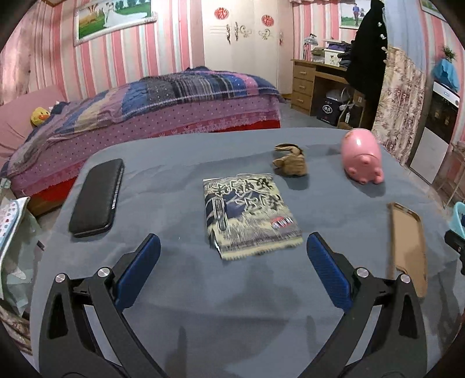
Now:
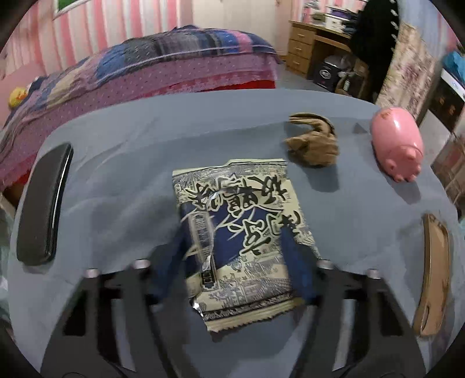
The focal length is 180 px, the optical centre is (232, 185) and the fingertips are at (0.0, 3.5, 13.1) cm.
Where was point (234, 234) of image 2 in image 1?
[238, 204]
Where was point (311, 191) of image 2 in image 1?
[288, 189]
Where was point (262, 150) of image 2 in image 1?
[258, 168]
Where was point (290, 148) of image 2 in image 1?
[276, 166]
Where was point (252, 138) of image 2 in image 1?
[252, 162]
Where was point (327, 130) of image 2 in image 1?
[297, 152]
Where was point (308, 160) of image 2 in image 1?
[286, 171]
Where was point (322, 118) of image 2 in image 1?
[295, 145]
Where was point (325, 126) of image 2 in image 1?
[295, 149]
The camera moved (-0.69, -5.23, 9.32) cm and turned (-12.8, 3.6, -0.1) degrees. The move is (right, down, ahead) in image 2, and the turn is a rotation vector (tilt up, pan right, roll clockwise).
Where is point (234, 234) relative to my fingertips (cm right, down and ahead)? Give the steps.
In image 1: (238, 204)
Lens distortion: small
With the camera's turn undone = (238, 204) rotated by (12.8, -3.6, 0.1) degrees = (227, 164)
Parallax in y = 164 - 234 = -70 px
Pixels from centre = 164 - 185 = -21 px
Depth = (focal length * move down - pixels from centre * move ahead) / parallax = (180 * (-5.23) - (-21) * 9.32) / (-70) = (-941.4 - (-195.72)) / (-70) = -745.68 / (-70) = 10.7 cm
Right of the camera = (x - centre x) * depth / focal length = (234 - 232) * 10.7 / 180 = 0.1 cm
Down from the camera = (y - centre y) * depth / focal length = (234 - 185) * 10.7 / 180 = 2.9 cm
From the fingertips = (right, down, depth) - fingertips = (0.1, 2.9, 10.7) - (0.0, 3.5, 13.1) = (0.1, -0.6, -2.4) cm
Between the fingers? maybe
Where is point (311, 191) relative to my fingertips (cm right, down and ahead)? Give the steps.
In image 1: (288, 189)
Lens distortion: small
With the camera's turn undone = (288, 189) rotated by (12.8, -3.6, 0.1) degrees = (277, 149)
Parallax in y = 149 - 191 = -42 px
Pixels from centre = 149 - 185 = -36 px
Depth = (focal length * move down - pixels from centre * move ahead) / parallax = (180 * (-5.23) - (-36) * 9.32) / (-42) = (-941.4 - (-335.52)) / (-42) = -605.88 / (-42) = 14.4 cm
Right of the camera ~ 6.8 cm
Down from the camera ~ 0.5 cm
From the fingertips = (right, down, depth) - fingertips = (6.8, 0.5, 14.4) - (0.0, 3.5, 13.1) = (6.8, -3.0, 1.3) cm
Between the fingers? no
